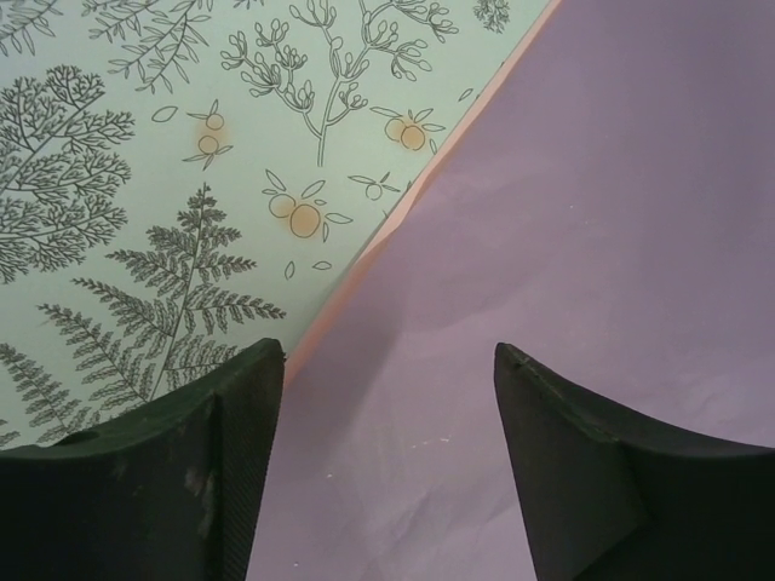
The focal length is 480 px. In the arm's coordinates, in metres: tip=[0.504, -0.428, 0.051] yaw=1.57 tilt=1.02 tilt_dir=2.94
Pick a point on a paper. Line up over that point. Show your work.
Paper: pixel (581, 218)
Spot straight below the gripper: (361, 350)
Offset right in the image ≈ 0.105 m
Offset up in the image ≈ 0.060 m
Image right, in the arm's axes = (cos(yaw), sin(yaw)) = (cos(1.57), sin(1.57)) = (0.001, 1.000)
Image up, in the arm's axes = (-sin(yaw), cos(yaw)) = (-1.000, 0.001)
Move = offset right × image right + offset up × image up = 0.105 × (0.001, 1.000) + 0.060 × (-1.000, 0.001) = (-0.060, 0.105) m
Goal = tip + move = (0.504, -0.428) + (-0.060, 0.105) = (0.444, -0.323) m
Distance to move = √((-0.060)² + 0.105²) = 0.121 m
Lined up to begin with (within 0.02 m)? 0.121 ≥ 0.02, so no
